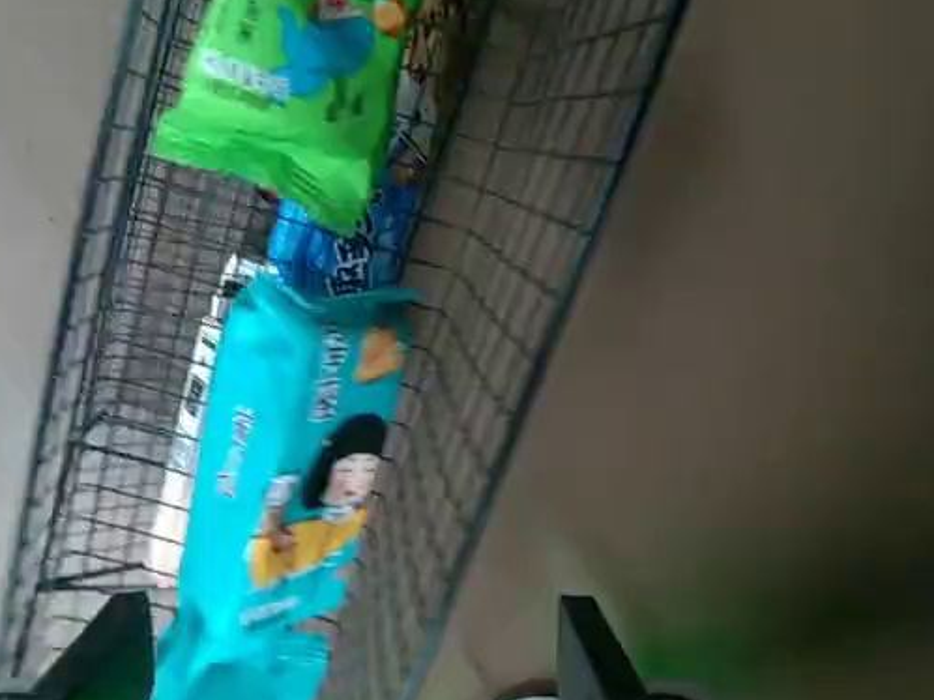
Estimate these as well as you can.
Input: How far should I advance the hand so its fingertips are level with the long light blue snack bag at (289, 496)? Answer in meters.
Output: Estimated 0.032 m.
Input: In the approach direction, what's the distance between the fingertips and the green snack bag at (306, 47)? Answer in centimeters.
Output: Close to 2.3 cm.
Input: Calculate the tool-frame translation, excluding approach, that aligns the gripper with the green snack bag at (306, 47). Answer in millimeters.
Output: It's 13 mm to the left and 122 mm up.
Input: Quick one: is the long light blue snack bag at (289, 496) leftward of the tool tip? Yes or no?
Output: Yes
